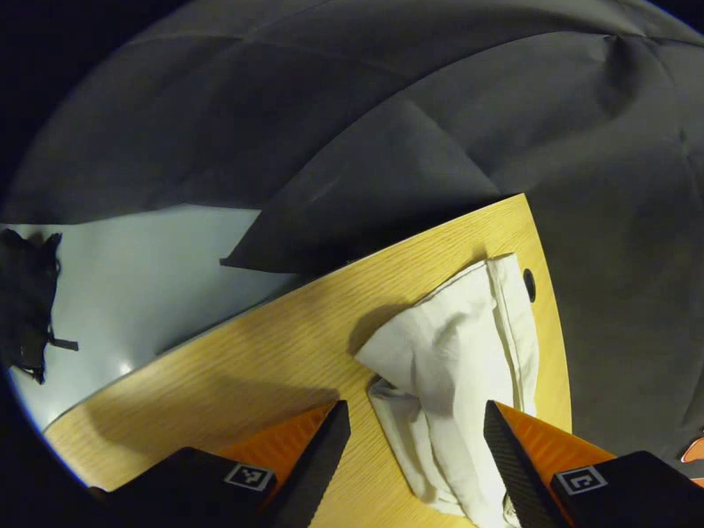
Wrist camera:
The scene depth at the spot at pixel <330, 414> is 12.3 cm.
The depth of the spot at pixel <494, 281> is 25.1 cm.
From where the picture was taken, the spot at pixel <287, 468> is about 7.5 cm away.
Measured in 3D, the distance from the spot at pixel <331, 460> to the spot at pixel <272, 455> is 3.4 cm.
From the spot at pixel <494, 281> to the spot at pixel <367, 396> it is 17.5 cm.
Checking the spot at pixel <331, 460> against the spot at pixel <548, 456>, the farther from the camera turns out to be the spot at pixel <331, 460>.
